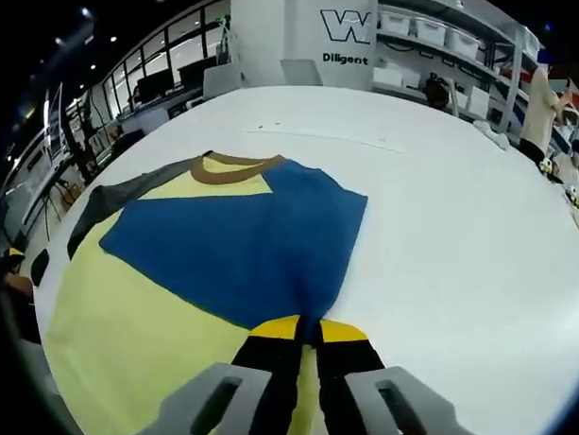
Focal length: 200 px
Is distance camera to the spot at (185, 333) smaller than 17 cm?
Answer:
yep
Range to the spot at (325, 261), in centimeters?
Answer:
The depth is 13.6 cm.
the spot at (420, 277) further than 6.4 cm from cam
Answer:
yep
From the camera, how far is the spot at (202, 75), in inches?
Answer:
Roughly 92.0 in.
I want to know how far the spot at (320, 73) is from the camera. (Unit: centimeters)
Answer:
Somewhere near 193.1 cm.
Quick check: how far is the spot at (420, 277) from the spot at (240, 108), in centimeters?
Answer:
It's about 60.1 cm.
